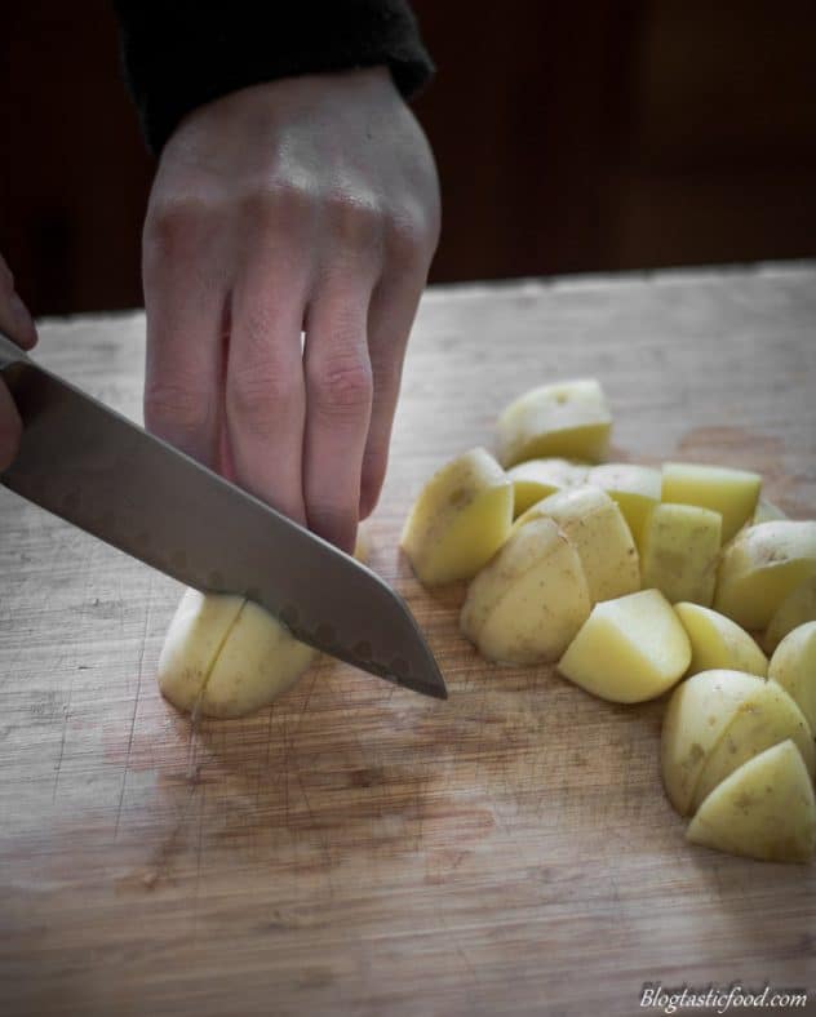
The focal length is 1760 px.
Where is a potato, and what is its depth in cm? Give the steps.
Pixel: (527, 598)
Edges: (493, 660), (562, 533)
Apparent size = √((562 − 493)² + (660 − 533)²) = 145 px
True size ≈ 4.0 cm
Depth = focal length × true size ÷ apparent size = 1760 × 4.0 ÷ 145 = 48.6 cm
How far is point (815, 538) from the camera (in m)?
0.500
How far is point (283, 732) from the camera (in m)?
0.471
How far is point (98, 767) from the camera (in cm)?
46.0
